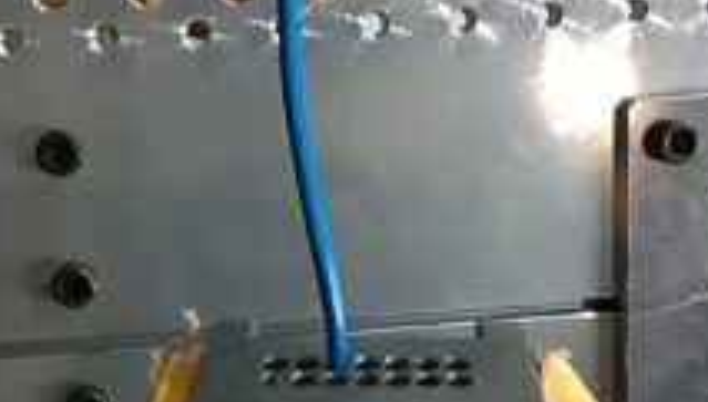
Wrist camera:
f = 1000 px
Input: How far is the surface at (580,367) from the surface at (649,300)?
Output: That's roughly 2.4cm.
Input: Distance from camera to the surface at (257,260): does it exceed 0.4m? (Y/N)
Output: N.
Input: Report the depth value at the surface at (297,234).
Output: Its depth is about 23.3cm.
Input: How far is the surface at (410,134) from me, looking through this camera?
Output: The camera is 23.3cm from the surface at (410,134).
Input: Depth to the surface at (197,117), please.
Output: Its depth is about 22.7cm.
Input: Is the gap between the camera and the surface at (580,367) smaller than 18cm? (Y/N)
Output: N.
